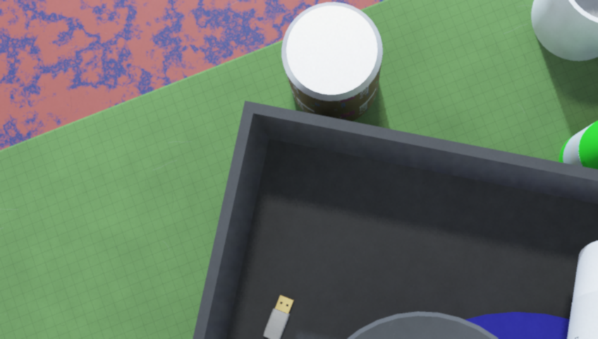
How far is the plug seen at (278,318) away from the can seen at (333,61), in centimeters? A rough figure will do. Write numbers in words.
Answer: twenty-two centimetres
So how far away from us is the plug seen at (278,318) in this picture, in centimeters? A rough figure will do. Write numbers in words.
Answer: seventy centimetres
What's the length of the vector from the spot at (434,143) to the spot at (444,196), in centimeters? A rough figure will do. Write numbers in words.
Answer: twelve centimetres
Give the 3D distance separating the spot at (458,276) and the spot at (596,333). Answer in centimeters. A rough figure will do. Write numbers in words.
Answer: fifteen centimetres
